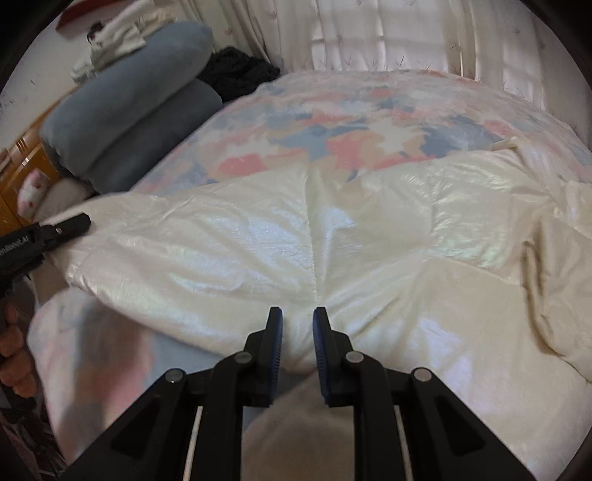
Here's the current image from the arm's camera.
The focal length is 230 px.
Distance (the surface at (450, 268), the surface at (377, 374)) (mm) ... 114
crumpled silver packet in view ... No
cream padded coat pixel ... (333, 241)
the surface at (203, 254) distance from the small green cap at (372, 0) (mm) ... No small green cap in this image
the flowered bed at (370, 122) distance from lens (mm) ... 361
